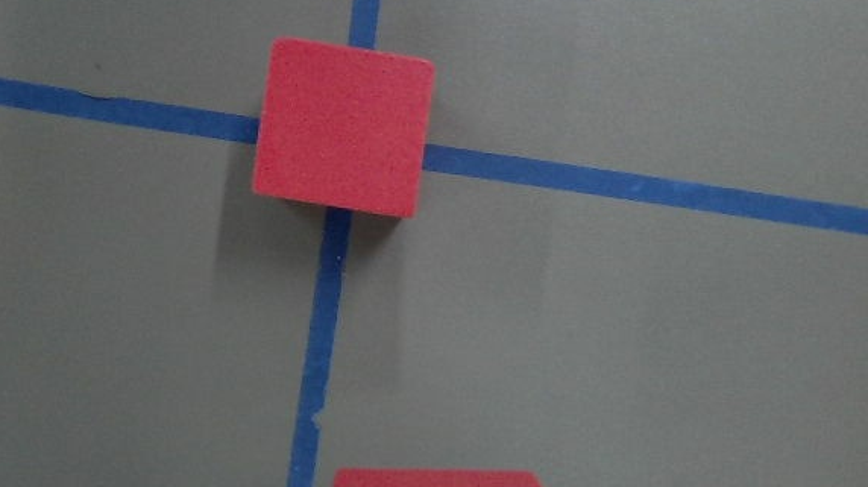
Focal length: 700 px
Q1. How wide should I open the fingers to get around the red block at (346,109)?
[1] 1.9 inches
[2] 1.1 inches
A1. [1] 1.9 inches

